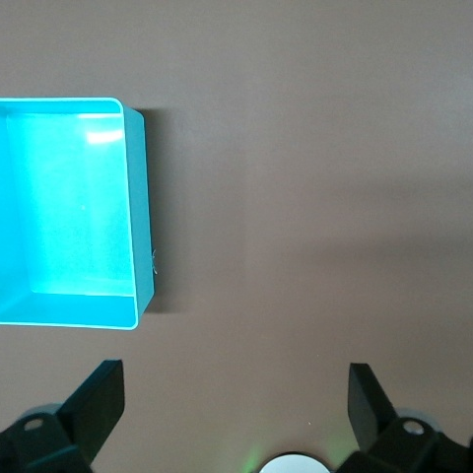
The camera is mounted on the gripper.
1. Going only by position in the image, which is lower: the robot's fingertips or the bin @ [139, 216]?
The robot's fingertips.
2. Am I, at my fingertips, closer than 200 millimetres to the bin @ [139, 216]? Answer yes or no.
No.
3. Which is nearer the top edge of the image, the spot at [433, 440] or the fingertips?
The fingertips.
